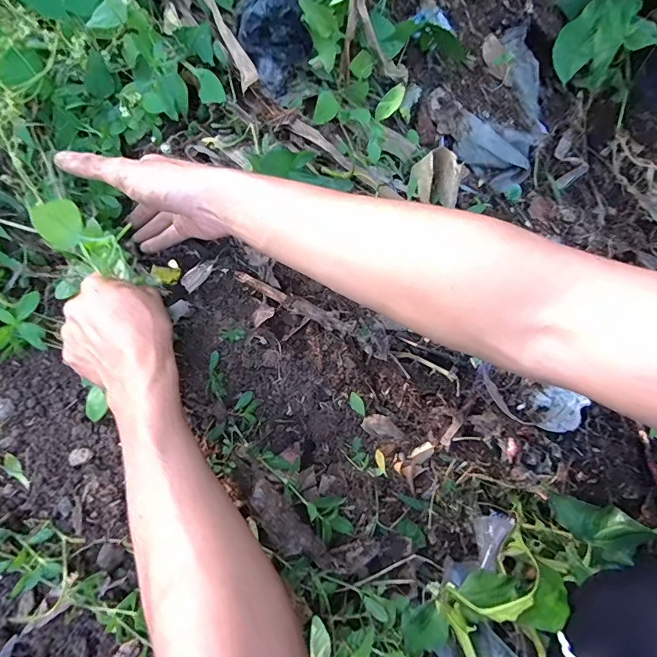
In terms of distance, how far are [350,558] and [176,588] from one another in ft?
0.64

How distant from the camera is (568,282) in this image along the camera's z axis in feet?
0.72

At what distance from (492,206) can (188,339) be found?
0.49 metres

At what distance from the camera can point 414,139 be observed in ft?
1.92

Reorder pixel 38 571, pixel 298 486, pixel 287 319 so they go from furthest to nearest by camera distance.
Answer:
pixel 287 319 → pixel 298 486 → pixel 38 571

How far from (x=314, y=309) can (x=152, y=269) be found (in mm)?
171

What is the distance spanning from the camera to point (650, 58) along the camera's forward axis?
2.279ft

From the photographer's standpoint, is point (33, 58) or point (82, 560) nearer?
point (82, 560)

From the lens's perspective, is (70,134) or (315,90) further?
(315,90)

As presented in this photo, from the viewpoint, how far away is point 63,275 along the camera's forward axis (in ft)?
1.44

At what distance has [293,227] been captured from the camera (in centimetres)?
30.1

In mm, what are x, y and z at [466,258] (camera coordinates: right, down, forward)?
(78, -39, 241)

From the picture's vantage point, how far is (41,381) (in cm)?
39.9

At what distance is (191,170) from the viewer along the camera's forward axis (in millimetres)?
321

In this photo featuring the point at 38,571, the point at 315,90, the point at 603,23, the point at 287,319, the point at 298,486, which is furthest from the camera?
the point at 603,23

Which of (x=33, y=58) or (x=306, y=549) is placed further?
(x=33, y=58)

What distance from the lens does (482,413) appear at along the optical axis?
0.47 meters

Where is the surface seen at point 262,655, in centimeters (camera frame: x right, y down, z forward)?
(-3.7, 18.4, 23.9)

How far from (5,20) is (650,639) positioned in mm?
700

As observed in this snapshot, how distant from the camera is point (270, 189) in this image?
308 mm

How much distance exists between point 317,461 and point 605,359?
0.31 m

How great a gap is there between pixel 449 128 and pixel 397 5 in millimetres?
189

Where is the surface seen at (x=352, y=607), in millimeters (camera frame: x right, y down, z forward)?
(21, 245, 374)
